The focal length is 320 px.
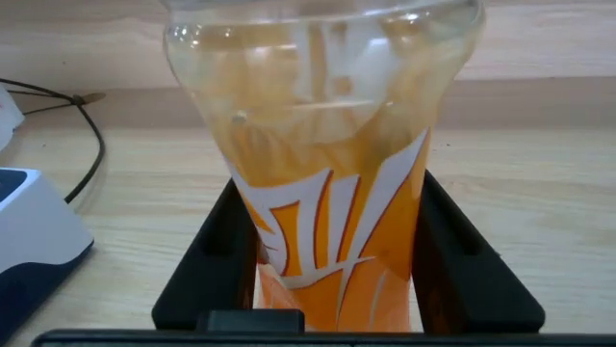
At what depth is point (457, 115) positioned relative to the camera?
337mm

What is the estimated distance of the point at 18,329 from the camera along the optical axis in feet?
0.620

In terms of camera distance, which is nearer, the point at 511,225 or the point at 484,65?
the point at 511,225

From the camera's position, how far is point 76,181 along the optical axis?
31.4 centimetres

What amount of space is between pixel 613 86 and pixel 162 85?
60.2cm

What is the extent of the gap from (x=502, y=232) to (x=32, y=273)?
0.981 ft

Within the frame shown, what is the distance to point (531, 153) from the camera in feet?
0.907

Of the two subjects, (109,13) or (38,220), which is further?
(109,13)

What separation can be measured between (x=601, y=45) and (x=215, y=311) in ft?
1.629

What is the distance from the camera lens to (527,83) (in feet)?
1.248

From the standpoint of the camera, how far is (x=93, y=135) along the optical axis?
39.4 centimetres

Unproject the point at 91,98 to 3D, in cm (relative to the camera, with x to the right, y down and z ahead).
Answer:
(-33.4, -12.1, 49.4)

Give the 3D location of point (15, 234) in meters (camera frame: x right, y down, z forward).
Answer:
(-0.164, 0.033, 0.179)

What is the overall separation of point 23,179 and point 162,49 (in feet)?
1.114

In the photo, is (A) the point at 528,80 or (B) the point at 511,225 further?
(A) the point at 528,80

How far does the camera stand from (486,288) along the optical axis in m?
0.072

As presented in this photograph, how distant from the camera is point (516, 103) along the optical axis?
1.130ft
